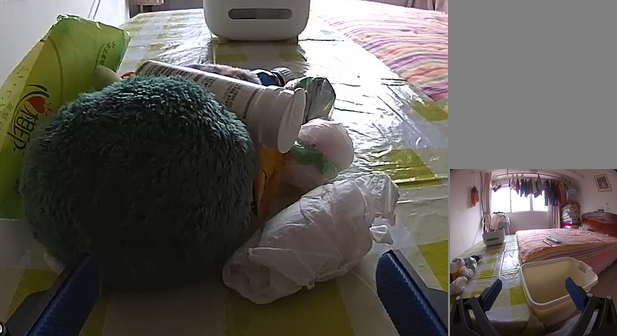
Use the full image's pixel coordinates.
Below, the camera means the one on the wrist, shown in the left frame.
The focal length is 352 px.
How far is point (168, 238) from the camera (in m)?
0.130
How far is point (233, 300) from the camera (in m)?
0.157
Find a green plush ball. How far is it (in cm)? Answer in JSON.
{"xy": [138, 182], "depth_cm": 12.1}
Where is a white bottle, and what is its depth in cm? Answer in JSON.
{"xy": [235, 96], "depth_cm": 17.5}
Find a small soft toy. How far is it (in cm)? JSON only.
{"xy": [320, 147], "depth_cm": 20.3}
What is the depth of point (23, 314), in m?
0.072
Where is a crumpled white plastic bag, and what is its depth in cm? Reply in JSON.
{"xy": [315, 239], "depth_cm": 15.5}
